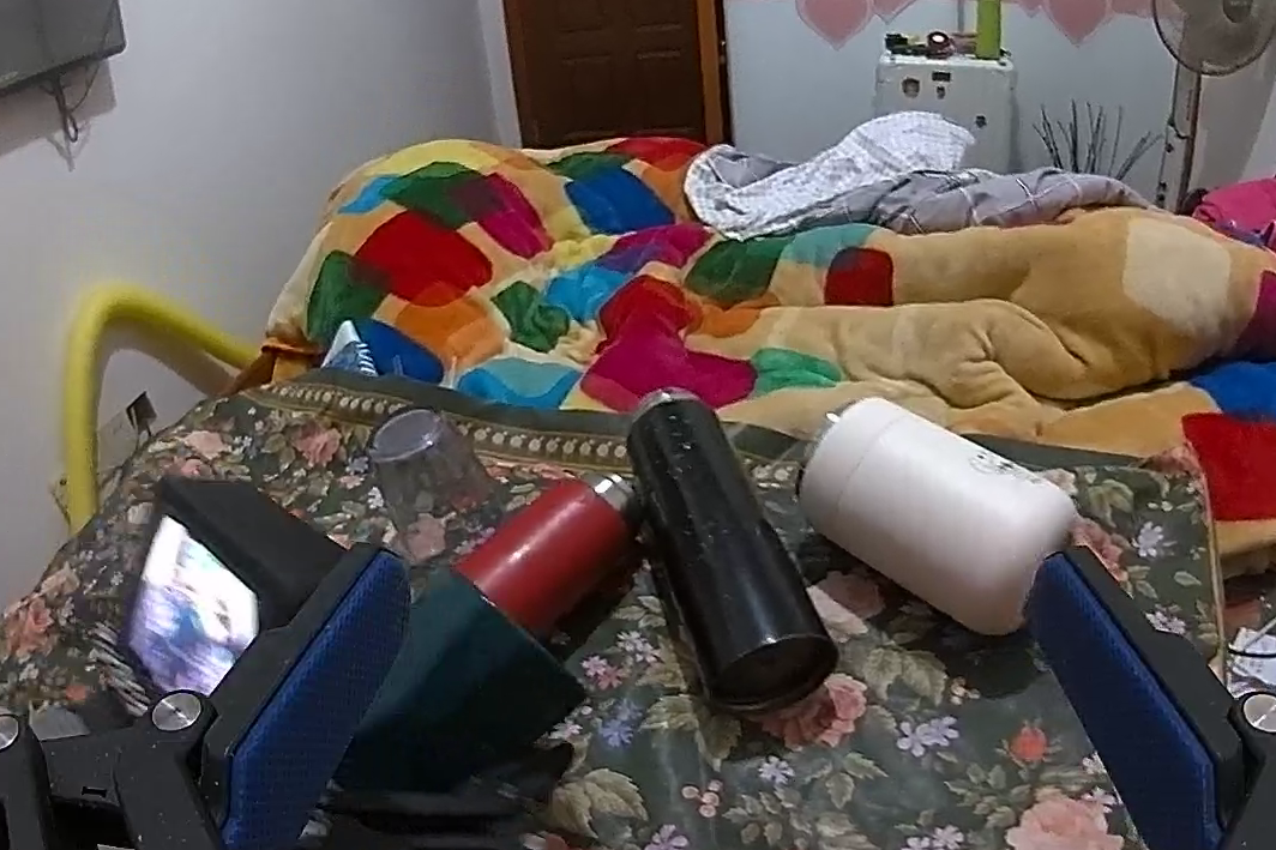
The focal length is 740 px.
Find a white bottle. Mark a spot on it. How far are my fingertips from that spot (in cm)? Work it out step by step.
Where the fingertips would meet: at (720, 551), depth ≈ 12.9 cm
White bottle: at (961, 525), depth ≈ 32.3 cm
Forward = object depth - fingertip depth = 32.3 - 12.9 = 19.4 cm
Right of the fingertips ≈ 11.3 cm
Down from the fingertips ≈ 4.6 cm
Total distance = √(forward² + right² + down²) = √(19.4² + 11.3² + 4.6²) = 22.9 cm
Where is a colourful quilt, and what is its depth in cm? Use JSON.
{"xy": [507, 276], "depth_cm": 90.2}
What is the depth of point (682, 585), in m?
0.345
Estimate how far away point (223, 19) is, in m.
1.342
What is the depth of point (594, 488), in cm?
39.0
